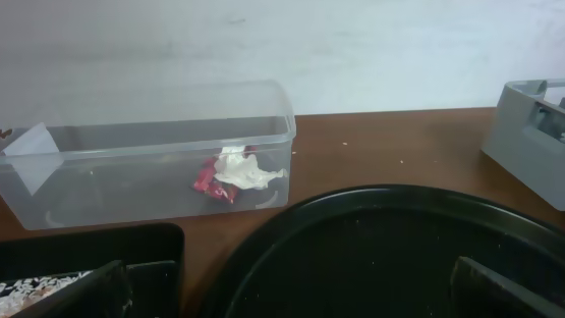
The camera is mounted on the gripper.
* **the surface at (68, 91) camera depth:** 0.567m
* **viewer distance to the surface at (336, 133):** 0.560m
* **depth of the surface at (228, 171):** 0.340m
